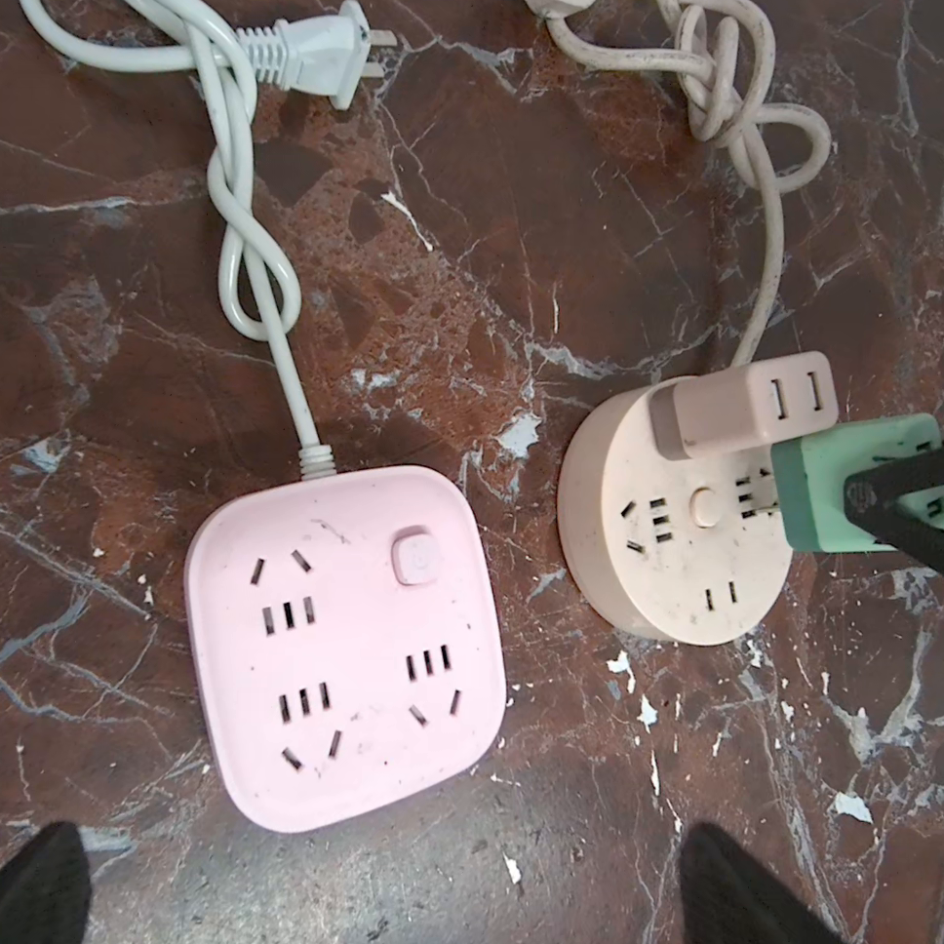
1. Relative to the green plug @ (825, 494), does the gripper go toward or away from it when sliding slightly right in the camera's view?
toward
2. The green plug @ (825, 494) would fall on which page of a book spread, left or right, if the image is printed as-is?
right
